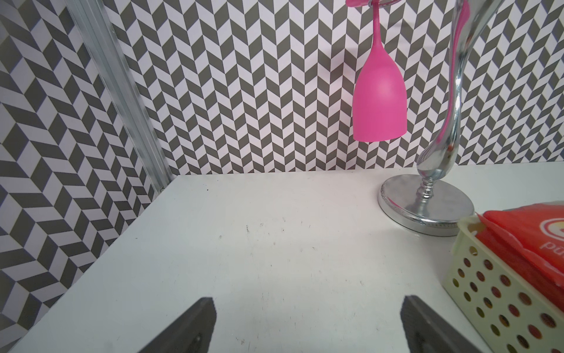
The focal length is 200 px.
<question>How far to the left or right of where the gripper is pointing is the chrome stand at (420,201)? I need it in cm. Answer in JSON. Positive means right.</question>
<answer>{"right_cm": 20.1}</answer>
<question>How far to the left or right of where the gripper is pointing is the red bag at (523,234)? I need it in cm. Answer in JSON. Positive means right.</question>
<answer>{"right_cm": 18.2}</answer>
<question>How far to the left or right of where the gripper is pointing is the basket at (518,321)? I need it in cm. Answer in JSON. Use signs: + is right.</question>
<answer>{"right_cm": 17.5}</answer>
